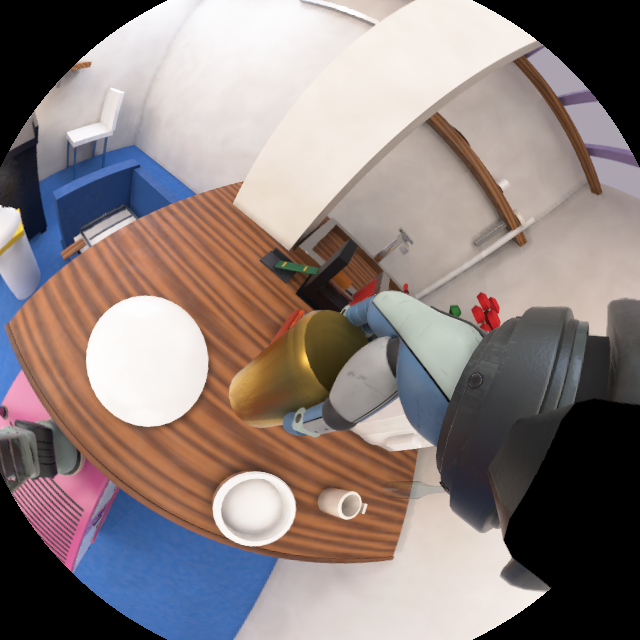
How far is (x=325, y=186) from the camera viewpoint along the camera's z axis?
26.74 inches

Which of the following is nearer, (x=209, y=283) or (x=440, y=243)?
(x=209, y=283)

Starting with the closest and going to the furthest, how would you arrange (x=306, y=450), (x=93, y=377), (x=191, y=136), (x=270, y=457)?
(x=93, y=377), (x=270, y=457), (x=306, y=450), (x=191, y=136)

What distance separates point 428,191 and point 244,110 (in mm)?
1711

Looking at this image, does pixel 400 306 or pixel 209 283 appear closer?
pixel 400 306

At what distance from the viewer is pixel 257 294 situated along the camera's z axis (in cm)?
70.2

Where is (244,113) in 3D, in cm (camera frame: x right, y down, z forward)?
(-66.0, -180.7, 115.7)

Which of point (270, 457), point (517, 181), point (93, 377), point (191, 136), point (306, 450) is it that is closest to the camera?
point (93, 377)

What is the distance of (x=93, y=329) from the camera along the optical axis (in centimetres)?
31.2

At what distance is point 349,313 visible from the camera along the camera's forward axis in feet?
0.467

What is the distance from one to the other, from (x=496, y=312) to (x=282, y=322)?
3.405ft

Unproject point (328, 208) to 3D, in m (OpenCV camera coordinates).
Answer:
(0.038, -0.493, 0.857)

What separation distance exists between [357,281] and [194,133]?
2300 mm

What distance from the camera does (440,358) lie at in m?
0.054

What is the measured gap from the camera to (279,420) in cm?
14.4

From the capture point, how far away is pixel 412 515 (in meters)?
0.613

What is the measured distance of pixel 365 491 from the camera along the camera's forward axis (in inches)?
22.58

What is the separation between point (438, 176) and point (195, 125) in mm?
2351

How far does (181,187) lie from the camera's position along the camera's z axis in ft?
5.694

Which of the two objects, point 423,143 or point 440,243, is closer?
point 423,143

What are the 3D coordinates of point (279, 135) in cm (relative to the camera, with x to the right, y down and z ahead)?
(-15.1, -69.0, 57.8)

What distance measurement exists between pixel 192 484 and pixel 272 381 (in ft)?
1.558

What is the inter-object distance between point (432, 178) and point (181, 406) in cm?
185.5
